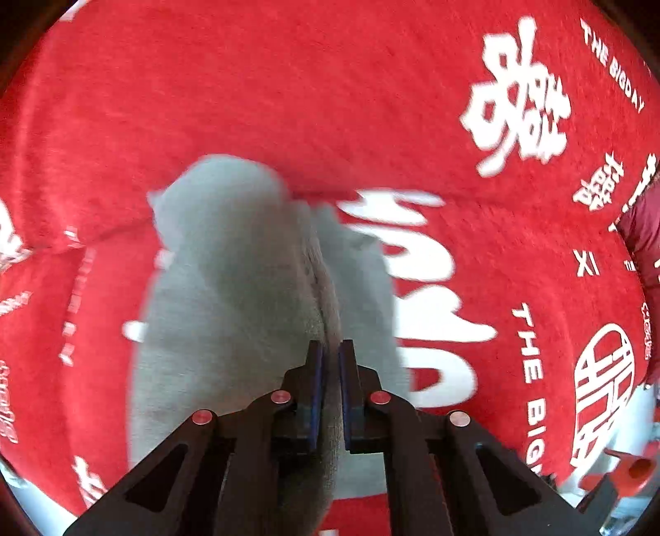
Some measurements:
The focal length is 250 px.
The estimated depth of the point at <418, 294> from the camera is 9.8 inches.
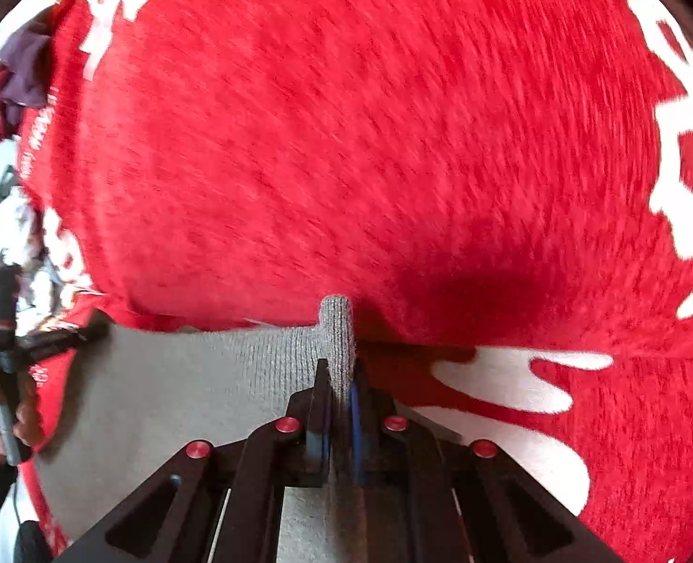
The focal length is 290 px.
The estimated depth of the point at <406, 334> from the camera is 6.9 inches.
